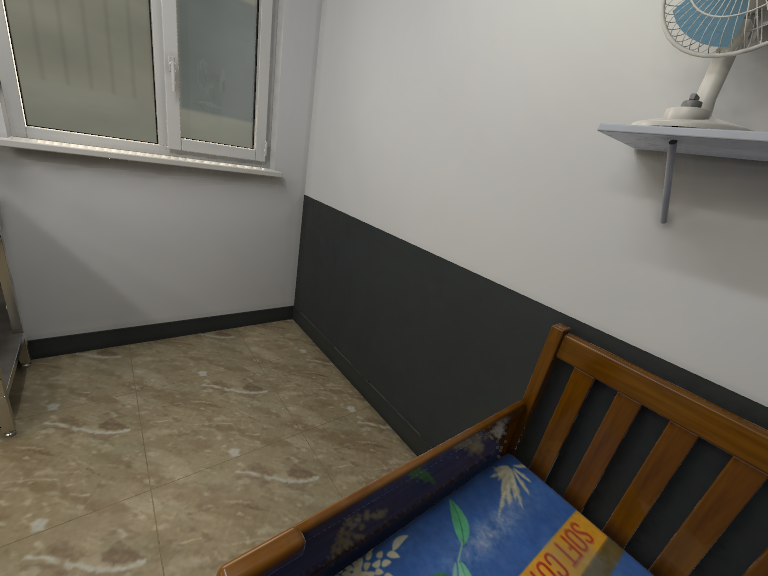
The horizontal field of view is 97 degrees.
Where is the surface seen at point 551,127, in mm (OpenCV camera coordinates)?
(502, -481, 1022)

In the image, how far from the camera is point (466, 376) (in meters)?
1.36

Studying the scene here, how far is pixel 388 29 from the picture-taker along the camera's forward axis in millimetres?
1529

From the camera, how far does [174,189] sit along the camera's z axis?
185.4 cm

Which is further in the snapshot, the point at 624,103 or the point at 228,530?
the point at 228,530

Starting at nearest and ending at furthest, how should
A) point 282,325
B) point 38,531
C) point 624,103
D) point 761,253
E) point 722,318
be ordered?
1. point 761,253
2. point 722,318
3. point 624,103
4. point 38,531
5. point 282,325

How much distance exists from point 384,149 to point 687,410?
1441 millimetres

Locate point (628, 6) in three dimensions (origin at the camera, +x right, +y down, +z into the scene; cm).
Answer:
(61.0, -70.3, 85.2)

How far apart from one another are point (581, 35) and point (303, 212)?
5.872ft

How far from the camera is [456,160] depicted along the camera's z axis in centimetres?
130.5

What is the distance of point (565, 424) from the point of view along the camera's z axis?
3.310 feet

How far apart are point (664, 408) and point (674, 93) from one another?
74.3cm

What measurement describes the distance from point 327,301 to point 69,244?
132.7 cm

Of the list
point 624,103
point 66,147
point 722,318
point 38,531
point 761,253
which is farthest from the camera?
point 66,147

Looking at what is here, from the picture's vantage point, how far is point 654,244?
855 mm

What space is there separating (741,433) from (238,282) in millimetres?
2348

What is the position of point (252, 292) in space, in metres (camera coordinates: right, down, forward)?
(-0.912, 0.031, 2.366)

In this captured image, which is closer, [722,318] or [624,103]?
[722,318]

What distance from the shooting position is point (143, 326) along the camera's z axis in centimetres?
202.3

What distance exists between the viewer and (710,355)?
793mm

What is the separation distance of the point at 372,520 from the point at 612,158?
1081 mm

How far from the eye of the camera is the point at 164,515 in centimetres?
119.8
